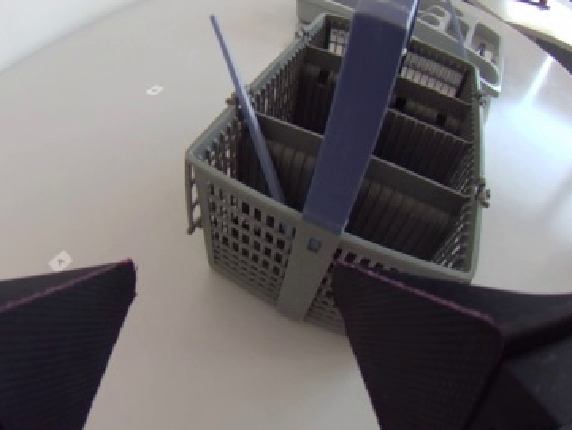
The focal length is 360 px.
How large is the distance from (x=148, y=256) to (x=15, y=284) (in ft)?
0.695

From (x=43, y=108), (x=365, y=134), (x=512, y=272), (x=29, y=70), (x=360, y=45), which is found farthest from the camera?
(x=29, y=70)

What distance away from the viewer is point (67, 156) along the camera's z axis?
311mm

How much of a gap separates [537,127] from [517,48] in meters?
0.325

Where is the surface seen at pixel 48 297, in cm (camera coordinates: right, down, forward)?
(-4.5, 1.8, 5.8)

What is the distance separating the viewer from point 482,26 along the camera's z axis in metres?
0.570

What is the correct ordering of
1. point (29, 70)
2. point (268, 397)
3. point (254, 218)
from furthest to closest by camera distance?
1. point (29, 70)
2. point (268, 397)
3. point (254, 218)

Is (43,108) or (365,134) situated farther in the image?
(43,108)

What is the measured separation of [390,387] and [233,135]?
0.529 ft

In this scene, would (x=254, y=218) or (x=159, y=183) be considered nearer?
(x=254, y=218)

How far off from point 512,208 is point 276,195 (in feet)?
0.917

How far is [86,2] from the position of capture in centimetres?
46.6

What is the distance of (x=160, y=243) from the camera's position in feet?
0.885

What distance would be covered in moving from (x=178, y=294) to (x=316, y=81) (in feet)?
0.643

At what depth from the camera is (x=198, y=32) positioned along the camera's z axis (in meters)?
0.479

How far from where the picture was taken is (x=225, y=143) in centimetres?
19.6

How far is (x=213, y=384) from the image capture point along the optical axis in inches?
8.44

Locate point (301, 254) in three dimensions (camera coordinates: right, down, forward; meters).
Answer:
(0.008, 0.019, 0.176)

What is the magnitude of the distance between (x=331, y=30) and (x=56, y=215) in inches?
11.82

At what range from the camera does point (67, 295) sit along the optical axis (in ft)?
0.213

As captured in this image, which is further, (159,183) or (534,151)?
(534,151)

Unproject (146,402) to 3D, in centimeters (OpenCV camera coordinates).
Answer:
(-8.5, 12.5, 20.0)

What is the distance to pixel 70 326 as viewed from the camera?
6.6 cm
